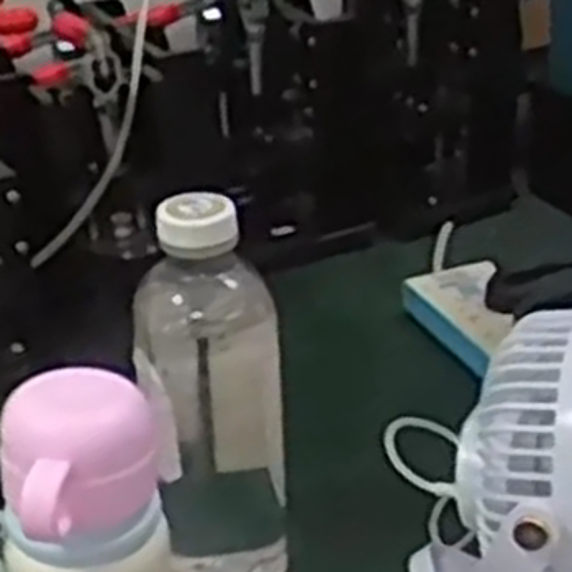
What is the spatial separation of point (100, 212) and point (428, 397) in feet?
0.930

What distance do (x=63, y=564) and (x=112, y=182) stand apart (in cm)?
47.2

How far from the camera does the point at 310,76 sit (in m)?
1.072

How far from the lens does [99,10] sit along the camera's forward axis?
3.775ft

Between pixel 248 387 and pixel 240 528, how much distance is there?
0.083 m

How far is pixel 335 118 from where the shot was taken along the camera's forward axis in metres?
1.310

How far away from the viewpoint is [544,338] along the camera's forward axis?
1.947 feet

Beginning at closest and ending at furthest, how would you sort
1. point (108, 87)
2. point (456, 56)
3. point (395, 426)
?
point (395, 426), point (108, 87), point (456, 56)

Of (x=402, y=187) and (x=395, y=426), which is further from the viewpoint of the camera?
(x=402, y=187)

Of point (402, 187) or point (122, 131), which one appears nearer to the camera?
point (122, 131)

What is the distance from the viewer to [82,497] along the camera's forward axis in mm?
510

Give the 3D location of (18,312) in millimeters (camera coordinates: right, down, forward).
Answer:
(-174, 17, 816)

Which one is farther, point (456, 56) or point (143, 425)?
point (456, 56)

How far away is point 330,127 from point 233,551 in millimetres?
681

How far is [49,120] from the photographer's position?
92.4cm

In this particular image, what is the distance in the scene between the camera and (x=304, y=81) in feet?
3.538

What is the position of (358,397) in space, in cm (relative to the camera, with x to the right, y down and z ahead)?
(5.5, 8.5, 95.5)

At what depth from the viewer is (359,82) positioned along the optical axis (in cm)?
127.3

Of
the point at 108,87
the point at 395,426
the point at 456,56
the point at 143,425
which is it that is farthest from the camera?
the point at 456,56

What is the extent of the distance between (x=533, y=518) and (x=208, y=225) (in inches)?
8.62

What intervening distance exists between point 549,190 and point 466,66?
259mm

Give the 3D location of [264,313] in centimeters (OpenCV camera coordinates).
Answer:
(-1.2, 1.5, 67.9)

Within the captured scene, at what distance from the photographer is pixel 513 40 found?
1152 mm
